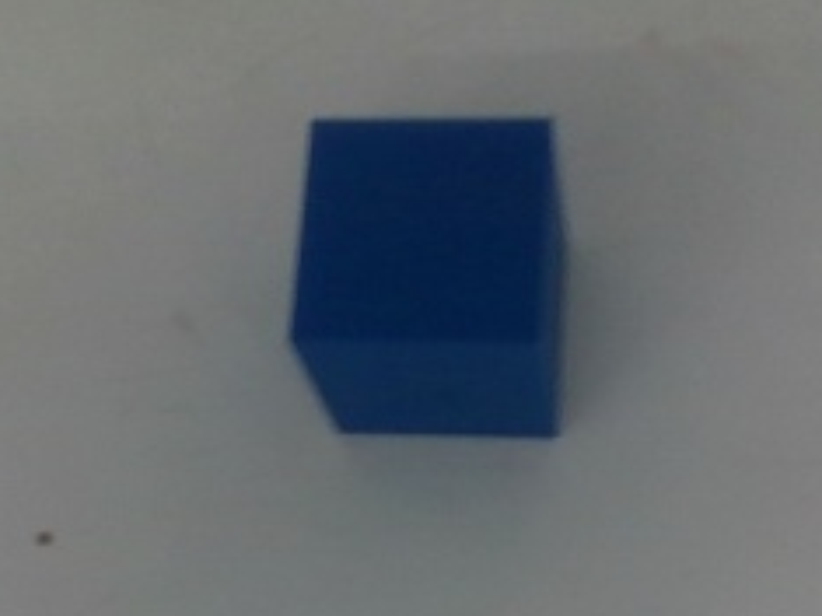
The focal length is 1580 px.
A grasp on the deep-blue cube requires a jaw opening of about 5 centimetres.
